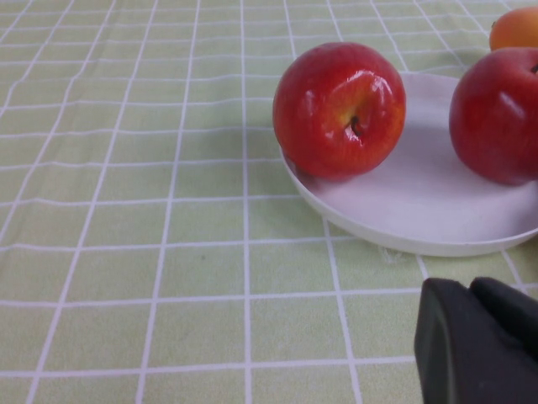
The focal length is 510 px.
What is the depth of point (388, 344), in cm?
24.5
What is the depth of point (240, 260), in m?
0.29
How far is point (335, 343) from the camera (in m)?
0.25
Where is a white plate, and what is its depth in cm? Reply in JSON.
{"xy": [421, 204], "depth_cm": 31.4}
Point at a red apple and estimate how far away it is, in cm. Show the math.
Location: (339, 103)
Edges: (339, 42), (339, 179)
Span in the image = 179 - 42 = 137 px
Real span: about 7.9 cm
Distance = focal length * real span / span in the image = 510 * 7.9 / 137 = 29.4 cm
